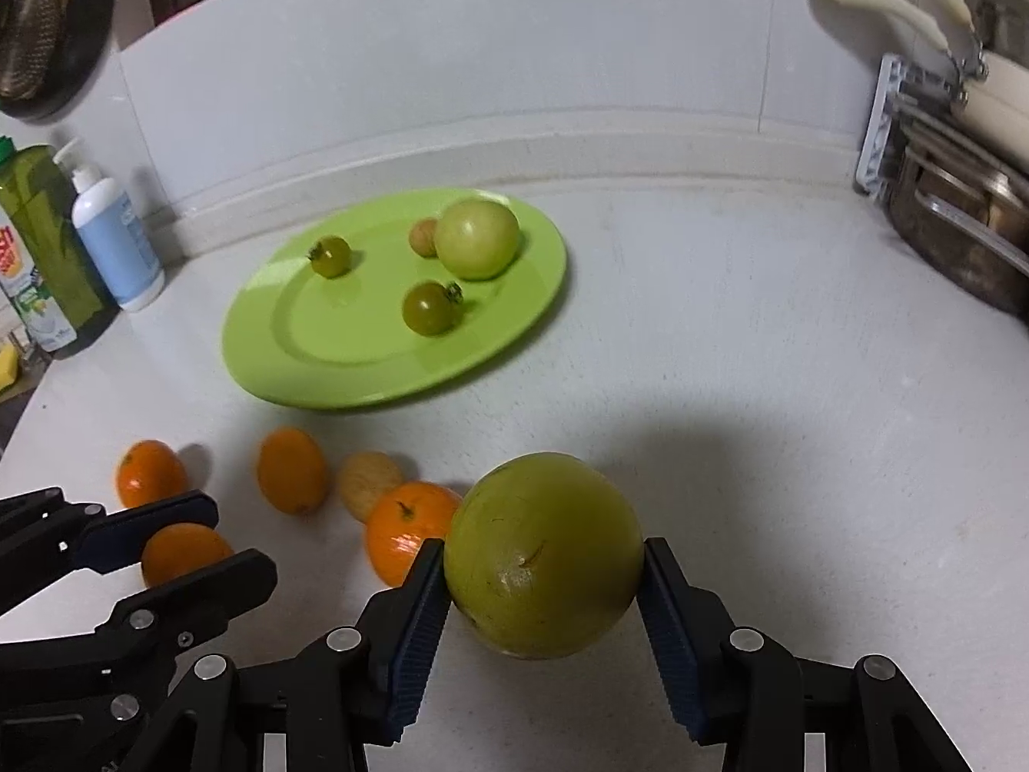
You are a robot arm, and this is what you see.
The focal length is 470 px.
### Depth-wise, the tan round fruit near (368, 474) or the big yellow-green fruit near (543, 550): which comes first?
big yellow-green fruit

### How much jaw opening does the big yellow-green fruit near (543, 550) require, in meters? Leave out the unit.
0.046

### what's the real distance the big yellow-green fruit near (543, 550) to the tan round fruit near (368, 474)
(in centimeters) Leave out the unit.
10.2

